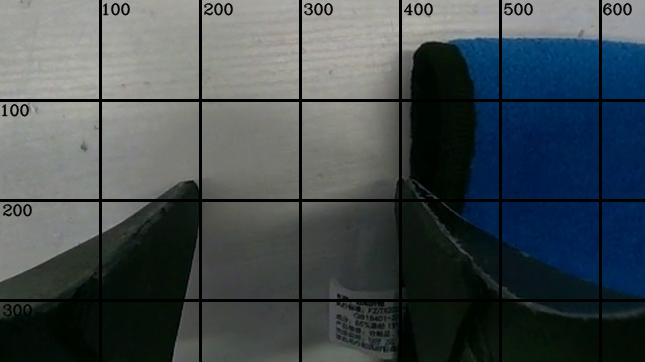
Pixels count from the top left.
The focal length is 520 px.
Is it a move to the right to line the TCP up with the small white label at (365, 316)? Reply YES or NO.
YES
